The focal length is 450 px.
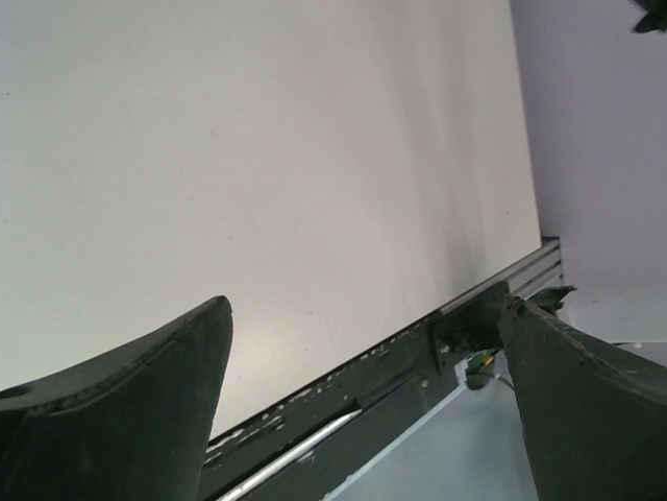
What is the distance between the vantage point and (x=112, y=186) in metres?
0.353

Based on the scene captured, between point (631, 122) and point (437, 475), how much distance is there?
618 mm

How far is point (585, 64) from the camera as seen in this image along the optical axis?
2.309 ft

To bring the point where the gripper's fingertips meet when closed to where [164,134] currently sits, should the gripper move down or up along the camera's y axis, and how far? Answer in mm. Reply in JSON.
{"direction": "up", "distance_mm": 113}

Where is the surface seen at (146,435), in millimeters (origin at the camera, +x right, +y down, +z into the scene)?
(-38, 38, 94)

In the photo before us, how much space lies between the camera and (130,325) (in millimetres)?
361

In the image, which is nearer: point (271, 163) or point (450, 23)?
point (271, 163)

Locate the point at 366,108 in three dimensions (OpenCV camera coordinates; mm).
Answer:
(39, -164, 516)

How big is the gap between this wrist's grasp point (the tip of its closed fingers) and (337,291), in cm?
34.3

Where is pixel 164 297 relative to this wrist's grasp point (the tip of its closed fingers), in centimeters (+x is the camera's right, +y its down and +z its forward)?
(-14.8, 2.0, 22.8)

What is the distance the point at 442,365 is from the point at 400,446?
119mm

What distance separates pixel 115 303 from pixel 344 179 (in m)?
0.258

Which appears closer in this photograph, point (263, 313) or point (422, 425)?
point (263, 313)

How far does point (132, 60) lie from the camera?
36.2 cm

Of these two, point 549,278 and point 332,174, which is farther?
point 549,278

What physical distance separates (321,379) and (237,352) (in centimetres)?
10.7

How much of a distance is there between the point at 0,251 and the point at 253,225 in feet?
0.612

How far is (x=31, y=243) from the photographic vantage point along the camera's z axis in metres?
0.322

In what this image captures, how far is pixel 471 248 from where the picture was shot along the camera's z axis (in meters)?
0.650

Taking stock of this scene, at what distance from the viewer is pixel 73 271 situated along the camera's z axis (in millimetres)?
337

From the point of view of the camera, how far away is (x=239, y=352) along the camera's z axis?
0.419 meters

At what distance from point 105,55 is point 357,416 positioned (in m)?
0.418

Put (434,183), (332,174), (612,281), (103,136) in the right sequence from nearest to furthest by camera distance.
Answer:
(103,136) < (332,174) < (434,183) < (612,281)

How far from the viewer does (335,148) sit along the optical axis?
0.488 meters

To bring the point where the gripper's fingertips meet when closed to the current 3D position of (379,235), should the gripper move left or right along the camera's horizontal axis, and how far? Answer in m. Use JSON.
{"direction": "right", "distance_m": 0.045}

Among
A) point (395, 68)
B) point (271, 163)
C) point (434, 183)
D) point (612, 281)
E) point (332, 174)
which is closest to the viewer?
point (271, 163)

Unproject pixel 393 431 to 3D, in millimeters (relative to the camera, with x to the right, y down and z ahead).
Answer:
(74, 221, 540)
